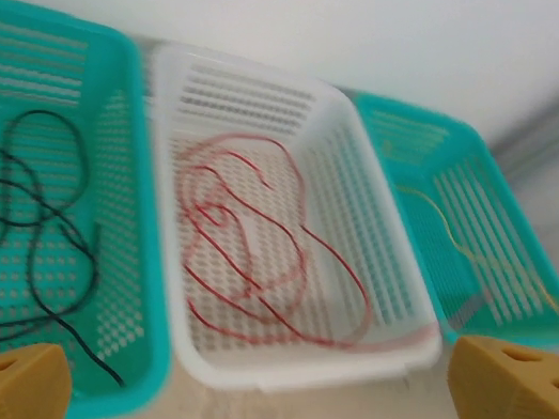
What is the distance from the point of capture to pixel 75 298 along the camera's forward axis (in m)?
0.350

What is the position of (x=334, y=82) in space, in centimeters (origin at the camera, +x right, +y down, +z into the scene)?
(8.3, -19.4, 64.3)

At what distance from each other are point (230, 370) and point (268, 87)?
1.127ft

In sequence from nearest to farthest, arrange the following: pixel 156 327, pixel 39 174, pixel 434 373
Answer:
pixel 156 327 → pixel 39 174 → pixel 434 373

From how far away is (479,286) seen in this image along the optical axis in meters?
0.635

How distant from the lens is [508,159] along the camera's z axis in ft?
2.816

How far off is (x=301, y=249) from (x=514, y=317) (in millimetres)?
324

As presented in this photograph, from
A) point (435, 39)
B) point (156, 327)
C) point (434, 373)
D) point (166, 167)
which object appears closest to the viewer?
point (156, 327)

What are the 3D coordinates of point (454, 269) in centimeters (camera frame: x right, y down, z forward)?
(26.3, 9.1, 64.4)

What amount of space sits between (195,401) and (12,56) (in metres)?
0.366

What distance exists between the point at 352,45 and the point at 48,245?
0.464 meters

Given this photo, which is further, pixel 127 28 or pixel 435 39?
pixel 435 39

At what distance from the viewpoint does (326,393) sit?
17.09 inches

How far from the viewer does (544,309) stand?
0.569m

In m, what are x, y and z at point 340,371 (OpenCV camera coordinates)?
(0.047, 0.127, 0.331)

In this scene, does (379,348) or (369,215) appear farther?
(369,215)

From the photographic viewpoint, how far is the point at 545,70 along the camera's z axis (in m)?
0.711

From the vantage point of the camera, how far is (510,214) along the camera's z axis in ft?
2.055

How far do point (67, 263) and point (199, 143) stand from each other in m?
0.220

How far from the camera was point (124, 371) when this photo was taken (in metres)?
0.288

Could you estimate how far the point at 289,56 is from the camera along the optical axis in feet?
1.916

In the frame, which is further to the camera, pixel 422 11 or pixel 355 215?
pixel 422 11

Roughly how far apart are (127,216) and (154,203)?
0.099ft
